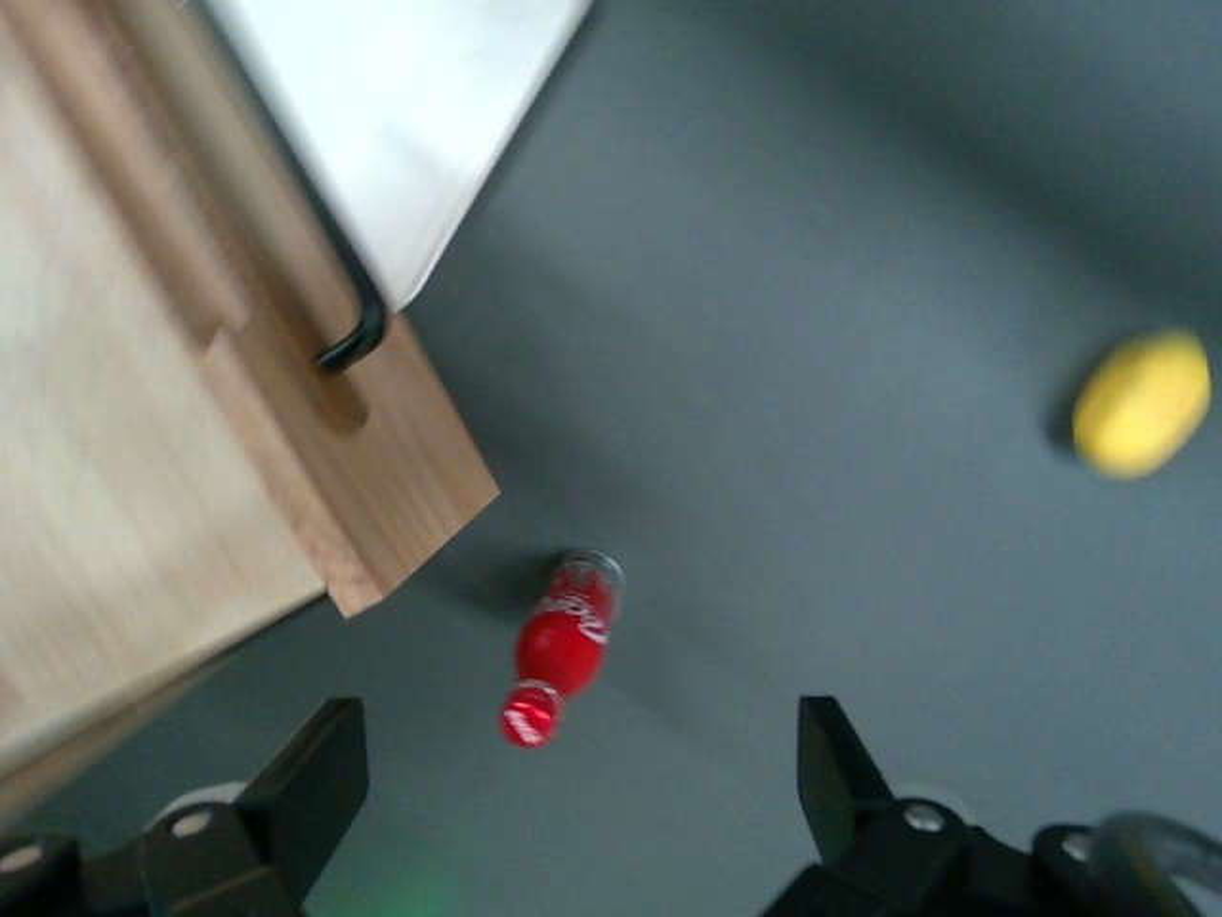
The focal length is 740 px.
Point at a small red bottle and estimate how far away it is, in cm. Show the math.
Pixel: (562, 644)
Opposite edges: (520, 636), (599, 662)
Apparent size = √((599 − 520)² + (662 − 636)²) = 83 px
Real size ≈ 5.1 cm
Depth = focal length × real size / apparent size = 740 × 5.1 / 83 = 45.5 cm
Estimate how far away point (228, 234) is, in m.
0.24
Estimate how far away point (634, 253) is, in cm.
49.3
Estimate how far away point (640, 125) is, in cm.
47.3
